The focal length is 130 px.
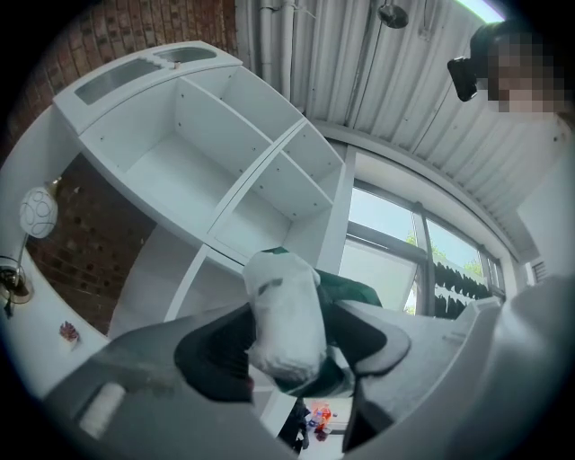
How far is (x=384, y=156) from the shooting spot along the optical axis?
1.11 metres

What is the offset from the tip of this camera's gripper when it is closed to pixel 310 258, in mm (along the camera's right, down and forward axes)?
(49, 22, 285)

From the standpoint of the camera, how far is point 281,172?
419mm

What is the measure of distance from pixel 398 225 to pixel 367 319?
5.026 feet

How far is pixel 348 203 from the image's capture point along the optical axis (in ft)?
2.55

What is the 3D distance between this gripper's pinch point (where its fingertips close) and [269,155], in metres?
0.34

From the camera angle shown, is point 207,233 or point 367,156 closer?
point 207,233

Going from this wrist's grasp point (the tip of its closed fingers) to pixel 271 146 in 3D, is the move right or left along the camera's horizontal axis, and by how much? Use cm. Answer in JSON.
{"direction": "left", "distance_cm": 6.2}

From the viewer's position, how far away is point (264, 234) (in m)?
0.54

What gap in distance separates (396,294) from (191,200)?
57.35 inches

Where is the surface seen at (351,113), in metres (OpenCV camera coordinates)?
(0.606, -1.193, 1.034)

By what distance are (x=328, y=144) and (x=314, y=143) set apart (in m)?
0.06

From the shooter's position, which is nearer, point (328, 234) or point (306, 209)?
point (328, 234)

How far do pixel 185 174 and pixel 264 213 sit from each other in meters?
0.34

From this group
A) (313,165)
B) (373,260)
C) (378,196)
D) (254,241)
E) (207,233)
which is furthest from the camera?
(378,196)

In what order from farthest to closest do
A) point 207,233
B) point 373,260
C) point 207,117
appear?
point 373,260 → point 207,117 → point 207,233

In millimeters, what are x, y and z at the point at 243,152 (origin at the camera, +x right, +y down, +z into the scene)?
(-153, -261, 391)

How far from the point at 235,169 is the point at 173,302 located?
0.47 m

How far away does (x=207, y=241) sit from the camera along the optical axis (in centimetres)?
21.6

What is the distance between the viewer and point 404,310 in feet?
2.87

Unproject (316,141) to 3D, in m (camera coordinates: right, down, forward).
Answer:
(0.118, -0.421, 0.553)

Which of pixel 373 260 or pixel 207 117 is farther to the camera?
pixel 373 260

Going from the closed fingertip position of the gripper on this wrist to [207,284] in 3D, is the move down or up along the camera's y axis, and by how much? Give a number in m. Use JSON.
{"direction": "down", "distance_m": 0.110}

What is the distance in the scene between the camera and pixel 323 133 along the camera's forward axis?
115.6 centimetres

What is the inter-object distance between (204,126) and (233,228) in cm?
37.1

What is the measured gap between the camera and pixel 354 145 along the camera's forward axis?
115.9 centimetres

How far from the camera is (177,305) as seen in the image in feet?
0.53
